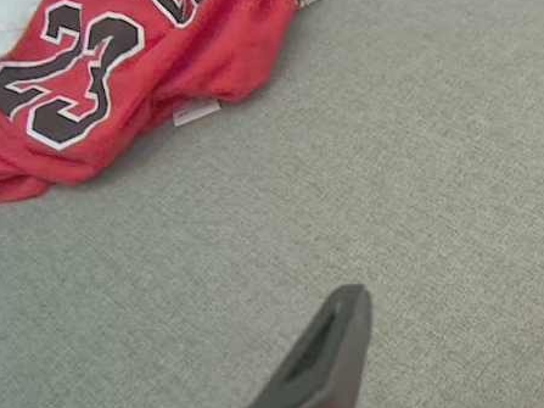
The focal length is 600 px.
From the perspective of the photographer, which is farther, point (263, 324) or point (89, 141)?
point (89, 141)

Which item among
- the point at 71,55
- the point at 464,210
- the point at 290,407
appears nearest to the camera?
the point at 290,407

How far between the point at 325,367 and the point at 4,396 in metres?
0.25

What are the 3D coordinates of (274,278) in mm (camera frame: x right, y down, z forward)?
(2, 33, 279)

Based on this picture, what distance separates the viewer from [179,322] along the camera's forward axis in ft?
0.93

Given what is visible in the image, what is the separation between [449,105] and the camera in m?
0.31

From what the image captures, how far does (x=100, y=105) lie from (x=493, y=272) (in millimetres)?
222

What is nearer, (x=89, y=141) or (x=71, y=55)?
(x=89, y=141)

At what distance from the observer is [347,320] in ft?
0.32

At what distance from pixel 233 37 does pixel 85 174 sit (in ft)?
0.34

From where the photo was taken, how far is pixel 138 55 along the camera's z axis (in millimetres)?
349

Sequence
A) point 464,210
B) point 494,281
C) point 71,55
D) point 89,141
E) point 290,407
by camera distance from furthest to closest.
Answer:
point 71,55
point 89,141
point 464,210
point 494,281
point 290,407

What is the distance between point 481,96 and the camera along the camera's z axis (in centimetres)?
30.6

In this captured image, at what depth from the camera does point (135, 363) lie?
0.28 metres

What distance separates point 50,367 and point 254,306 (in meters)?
0.09

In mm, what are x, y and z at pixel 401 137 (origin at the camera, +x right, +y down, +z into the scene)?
(64, -34, 304)

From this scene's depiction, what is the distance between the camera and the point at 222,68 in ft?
1.13

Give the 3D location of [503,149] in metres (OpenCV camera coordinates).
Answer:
(0.110, -0.028, 0.279)

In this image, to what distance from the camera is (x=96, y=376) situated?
285 millimetres

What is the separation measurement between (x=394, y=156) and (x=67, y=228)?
169mm

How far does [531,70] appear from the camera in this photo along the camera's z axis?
30.9 centimetres

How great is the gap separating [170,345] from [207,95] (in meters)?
0.14

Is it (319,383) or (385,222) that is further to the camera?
(385,222)
